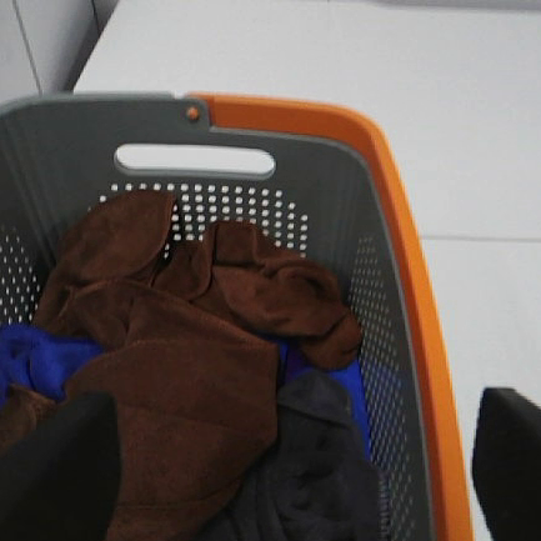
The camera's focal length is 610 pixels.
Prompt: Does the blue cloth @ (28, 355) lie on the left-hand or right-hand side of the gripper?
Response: left

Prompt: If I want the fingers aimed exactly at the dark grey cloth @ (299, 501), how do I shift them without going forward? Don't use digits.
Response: right: five millimetres and down: one hundred fifty-seven millimetres

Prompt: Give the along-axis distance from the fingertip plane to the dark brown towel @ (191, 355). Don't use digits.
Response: two hundred twenty-four millimetres

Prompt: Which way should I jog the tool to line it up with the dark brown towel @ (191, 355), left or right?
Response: left

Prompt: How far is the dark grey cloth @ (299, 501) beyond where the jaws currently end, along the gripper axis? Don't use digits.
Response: one hundred sixty-one millimetres

